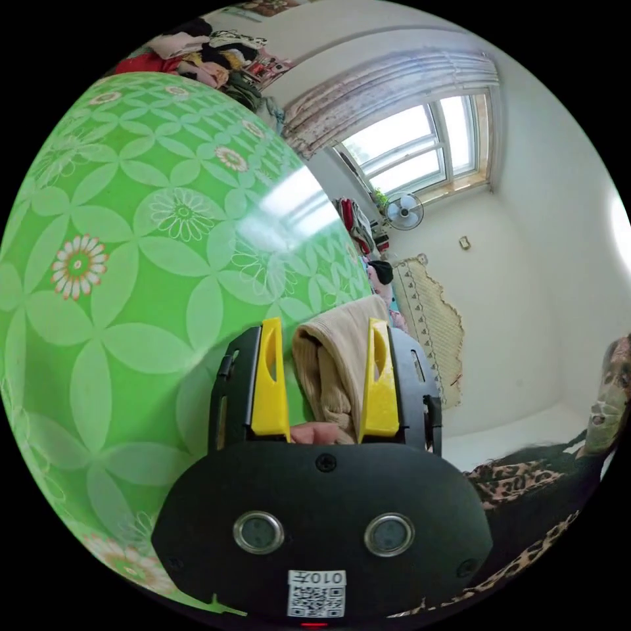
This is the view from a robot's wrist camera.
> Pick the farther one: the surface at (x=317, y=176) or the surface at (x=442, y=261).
The surface at (x=442, y=261)
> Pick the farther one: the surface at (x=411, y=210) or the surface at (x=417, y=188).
The surface at (x=417, y=188)
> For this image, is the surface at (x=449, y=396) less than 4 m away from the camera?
Yes
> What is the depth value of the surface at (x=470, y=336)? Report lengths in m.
2.27 m
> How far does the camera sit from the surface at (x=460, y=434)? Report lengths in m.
2.17 m
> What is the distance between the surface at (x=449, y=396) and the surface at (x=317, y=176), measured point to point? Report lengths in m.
3.76 m
